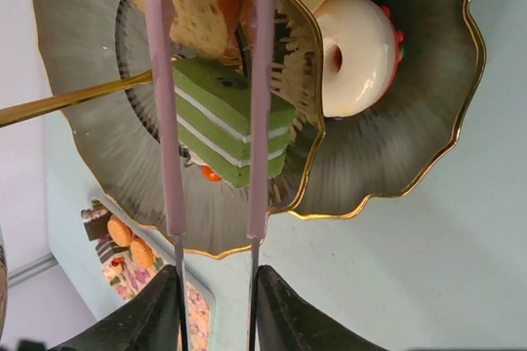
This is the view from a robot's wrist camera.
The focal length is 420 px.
<question>what sideways move puts the gripper in line with the green cake slice?</question>
<answer>0.2cm left.</answer>
<question>How far away does the green cake slice sit from the point where this was shot?
(A) 15.7cm
(B) 8.1cm
(C) 30.3cm
(D) 4.2cm</question>
<answer>A</answer>
